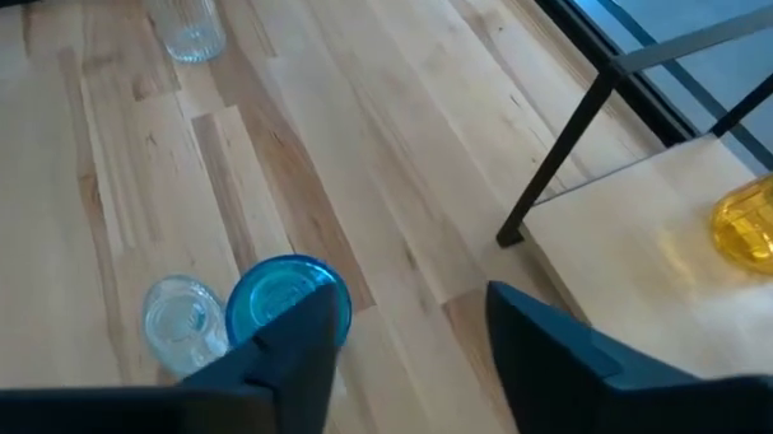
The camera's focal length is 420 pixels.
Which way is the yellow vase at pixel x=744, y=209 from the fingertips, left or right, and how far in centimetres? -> Maybe 24.0 centimetres right.
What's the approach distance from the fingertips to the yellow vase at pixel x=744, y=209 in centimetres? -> 17.0 centimetres along the approach axis.
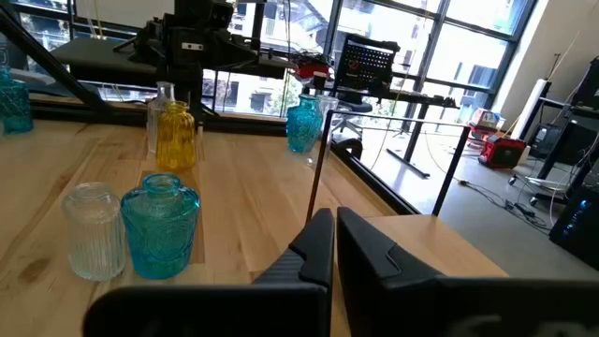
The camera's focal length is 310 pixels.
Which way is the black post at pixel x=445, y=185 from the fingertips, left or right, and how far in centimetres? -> Maybe 18.6 centimetres right.
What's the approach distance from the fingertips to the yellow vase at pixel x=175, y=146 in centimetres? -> 38.0 centimetres along the approach axis.
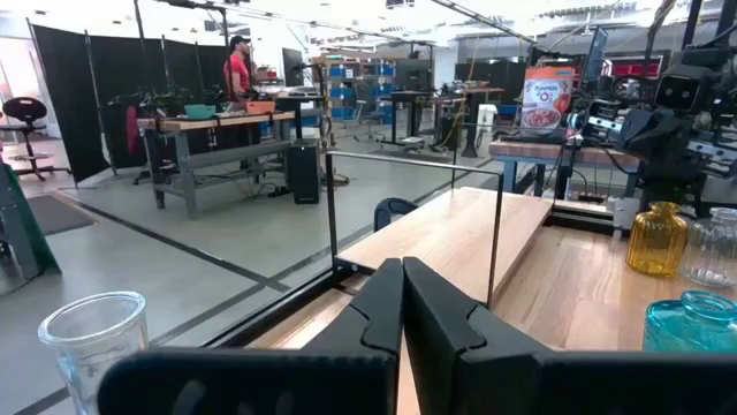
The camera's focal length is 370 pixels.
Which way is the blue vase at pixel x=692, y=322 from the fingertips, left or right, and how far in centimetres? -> Maybe 23.7 centimetres right.
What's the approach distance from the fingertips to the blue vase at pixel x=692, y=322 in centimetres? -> 14.2 centimetres along the approach axis.
